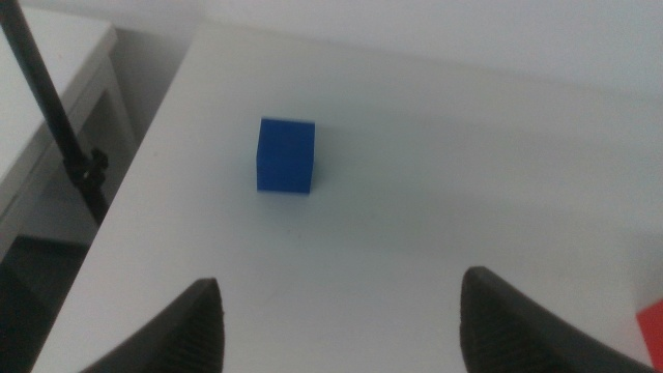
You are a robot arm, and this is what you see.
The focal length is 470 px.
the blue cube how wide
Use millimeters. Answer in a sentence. It's about 48 millimetres across.
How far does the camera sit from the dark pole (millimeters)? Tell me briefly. 498 millimetres.
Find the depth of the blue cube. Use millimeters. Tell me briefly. Approximately 414 millimetres.
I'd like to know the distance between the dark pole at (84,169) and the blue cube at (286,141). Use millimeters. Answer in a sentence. That's roughly 238 millimetres.
